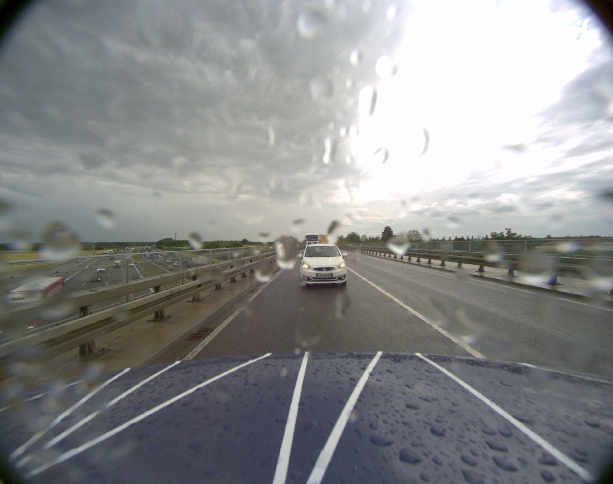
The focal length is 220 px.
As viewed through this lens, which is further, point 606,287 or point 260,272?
point 260,272

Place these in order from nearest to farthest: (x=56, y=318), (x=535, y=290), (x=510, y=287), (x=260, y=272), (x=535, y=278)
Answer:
(x=56, y=318) → (x=535, y=290) → (x=510, y=287) → (x=535, y=278) → (x=260, y=272)

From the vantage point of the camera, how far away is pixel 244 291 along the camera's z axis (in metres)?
7.27

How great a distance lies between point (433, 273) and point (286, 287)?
23.0 feet

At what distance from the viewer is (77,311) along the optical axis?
2.69 m

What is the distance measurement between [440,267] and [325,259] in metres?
7.40

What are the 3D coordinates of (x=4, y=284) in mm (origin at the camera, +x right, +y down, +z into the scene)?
(-3893, 519, 2764)

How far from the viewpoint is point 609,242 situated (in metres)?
7.47

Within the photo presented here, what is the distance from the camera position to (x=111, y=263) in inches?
168

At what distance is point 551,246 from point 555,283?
3.64 meters

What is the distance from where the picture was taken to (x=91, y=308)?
2847 mm

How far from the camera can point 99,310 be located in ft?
9.63

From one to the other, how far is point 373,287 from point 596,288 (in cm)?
620

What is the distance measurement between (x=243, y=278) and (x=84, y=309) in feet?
21.9

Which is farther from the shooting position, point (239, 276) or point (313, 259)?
point (313, 259)

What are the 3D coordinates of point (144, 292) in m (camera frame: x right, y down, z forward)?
(-2.84, 0.83, 3.74)

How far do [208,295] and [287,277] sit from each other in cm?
440

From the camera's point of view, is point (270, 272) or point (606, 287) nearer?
point (606, 287)

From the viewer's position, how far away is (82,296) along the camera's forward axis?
12.2 ft

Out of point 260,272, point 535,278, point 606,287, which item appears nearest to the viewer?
point 606,287

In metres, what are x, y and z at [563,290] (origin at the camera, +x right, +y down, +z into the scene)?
(7.34, 1.31, 6.16)

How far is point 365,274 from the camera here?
413 inches

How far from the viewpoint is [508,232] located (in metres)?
43.5
